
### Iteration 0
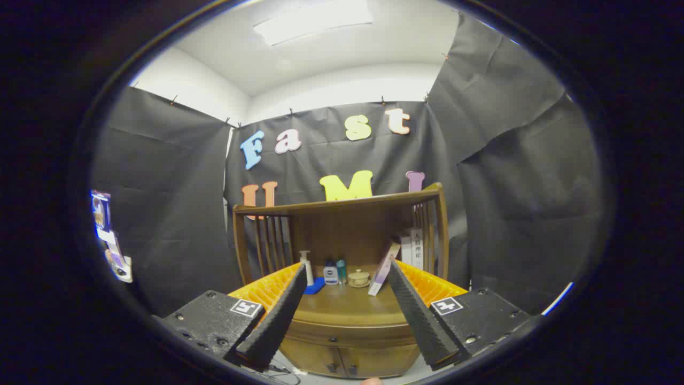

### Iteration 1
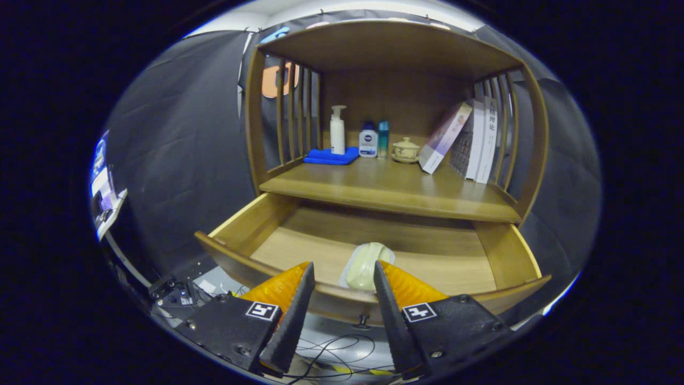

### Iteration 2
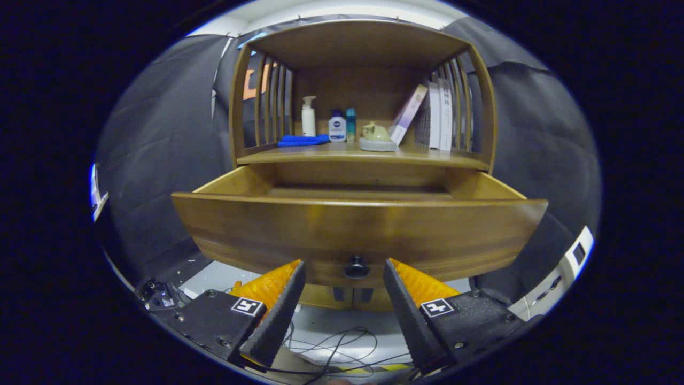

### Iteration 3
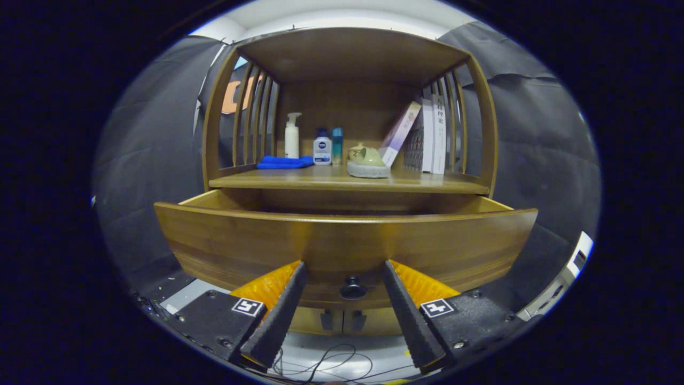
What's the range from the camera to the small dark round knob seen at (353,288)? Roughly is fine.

About 135 mm.

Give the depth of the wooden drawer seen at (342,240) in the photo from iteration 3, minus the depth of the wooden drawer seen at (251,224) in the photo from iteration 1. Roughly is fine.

-163 mm.

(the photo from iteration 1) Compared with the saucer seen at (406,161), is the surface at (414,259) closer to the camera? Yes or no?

Yes.

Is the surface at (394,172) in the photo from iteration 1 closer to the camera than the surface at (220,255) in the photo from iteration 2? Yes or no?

No.

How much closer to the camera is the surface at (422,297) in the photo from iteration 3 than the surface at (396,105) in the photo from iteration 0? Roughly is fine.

1063 mm.

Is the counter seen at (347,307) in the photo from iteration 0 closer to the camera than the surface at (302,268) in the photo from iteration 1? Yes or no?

No.

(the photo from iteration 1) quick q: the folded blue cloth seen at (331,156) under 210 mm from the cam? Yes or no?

No.

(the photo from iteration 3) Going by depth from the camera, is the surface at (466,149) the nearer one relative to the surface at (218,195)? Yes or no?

No.

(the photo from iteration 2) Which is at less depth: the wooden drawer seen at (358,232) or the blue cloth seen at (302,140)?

The wooden drawer.

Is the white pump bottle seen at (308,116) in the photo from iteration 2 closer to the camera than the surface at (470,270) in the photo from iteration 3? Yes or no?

No.

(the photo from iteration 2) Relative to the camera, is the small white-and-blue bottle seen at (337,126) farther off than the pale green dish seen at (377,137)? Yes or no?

Yes.

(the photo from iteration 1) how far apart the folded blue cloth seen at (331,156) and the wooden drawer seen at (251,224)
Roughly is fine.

About 295 mm.

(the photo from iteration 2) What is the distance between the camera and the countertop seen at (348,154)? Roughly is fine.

About 297 mm.

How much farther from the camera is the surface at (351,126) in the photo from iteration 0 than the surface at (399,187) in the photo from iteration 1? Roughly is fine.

832 mm.

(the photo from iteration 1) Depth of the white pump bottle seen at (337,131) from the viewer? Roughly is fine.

About 493 mm.

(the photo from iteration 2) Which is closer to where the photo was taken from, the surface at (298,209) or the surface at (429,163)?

The surface at (298,209).

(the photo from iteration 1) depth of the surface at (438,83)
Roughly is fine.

About 376 mm.

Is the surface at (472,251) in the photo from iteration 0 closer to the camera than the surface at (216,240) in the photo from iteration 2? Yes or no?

No.

